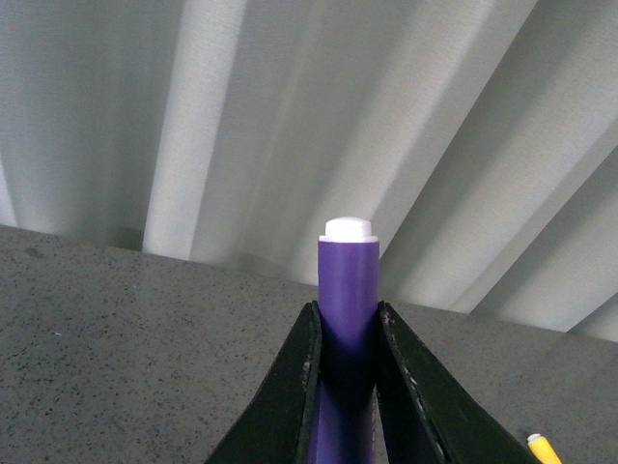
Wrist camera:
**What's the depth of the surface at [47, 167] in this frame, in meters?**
0.307m

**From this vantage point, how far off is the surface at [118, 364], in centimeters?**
26.7cm

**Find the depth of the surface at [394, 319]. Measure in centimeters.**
9.0cm

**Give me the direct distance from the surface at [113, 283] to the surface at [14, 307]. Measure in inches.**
2.7in

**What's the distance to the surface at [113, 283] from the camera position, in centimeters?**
32.2cm

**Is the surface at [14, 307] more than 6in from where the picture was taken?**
yes

